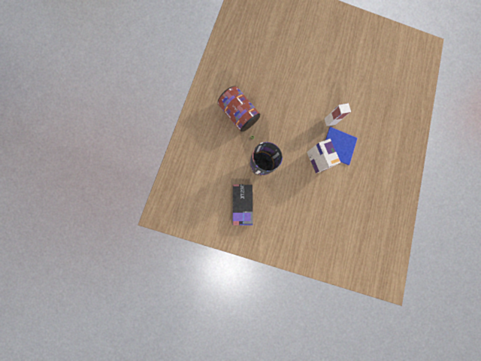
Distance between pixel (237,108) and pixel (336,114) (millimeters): 283 millimeters
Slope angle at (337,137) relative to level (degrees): 0°
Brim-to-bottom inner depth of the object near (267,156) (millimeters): 113 millimeters
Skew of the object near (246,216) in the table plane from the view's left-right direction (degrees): 90°
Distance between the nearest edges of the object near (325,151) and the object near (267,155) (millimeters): 118 millimeters
